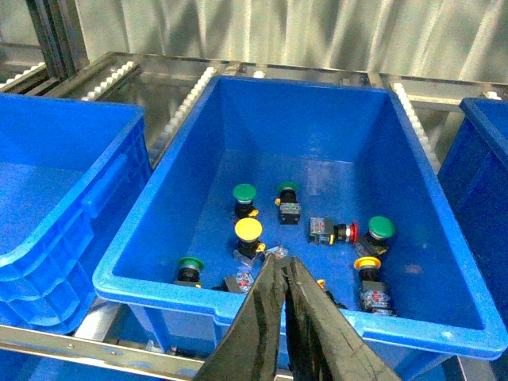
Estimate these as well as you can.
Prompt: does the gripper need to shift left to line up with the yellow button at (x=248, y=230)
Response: Yes.

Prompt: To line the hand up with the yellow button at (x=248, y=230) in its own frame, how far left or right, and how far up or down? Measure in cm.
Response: Left 1.6 cm and down 20.0 cm.

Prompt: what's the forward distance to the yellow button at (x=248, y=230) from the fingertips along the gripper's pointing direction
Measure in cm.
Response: 28.5 cm.

